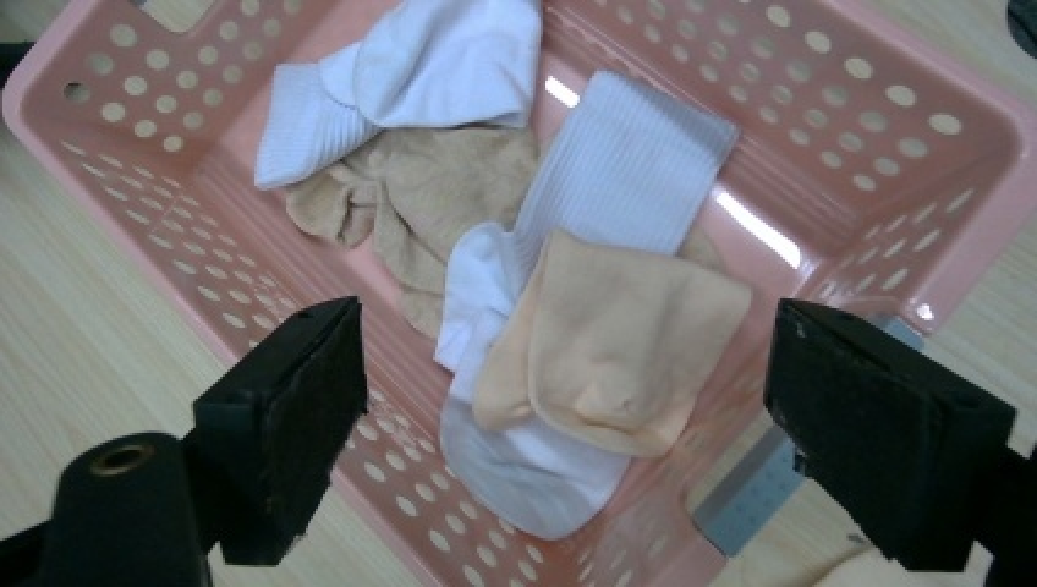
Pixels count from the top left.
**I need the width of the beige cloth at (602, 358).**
Measured across, the beige cloth at (602, 358) comes to 8.1 centimetres.

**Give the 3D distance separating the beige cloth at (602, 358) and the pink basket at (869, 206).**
As the crow flies, the beige cloth at (602, 358) to the pink basket at (869, 206) is 12.4 centimetres.

